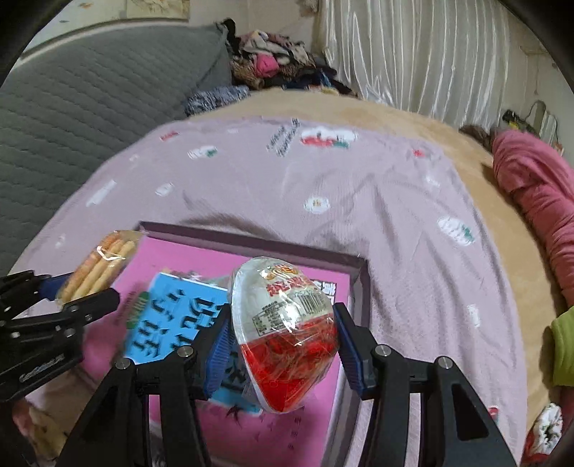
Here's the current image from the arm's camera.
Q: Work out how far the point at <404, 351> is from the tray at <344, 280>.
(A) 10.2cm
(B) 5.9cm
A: A
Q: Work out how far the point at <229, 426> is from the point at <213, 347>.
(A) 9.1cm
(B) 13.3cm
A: B
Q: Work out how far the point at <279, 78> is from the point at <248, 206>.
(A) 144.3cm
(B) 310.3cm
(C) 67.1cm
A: A
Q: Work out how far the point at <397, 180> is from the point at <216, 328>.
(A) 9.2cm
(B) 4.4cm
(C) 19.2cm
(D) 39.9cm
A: D
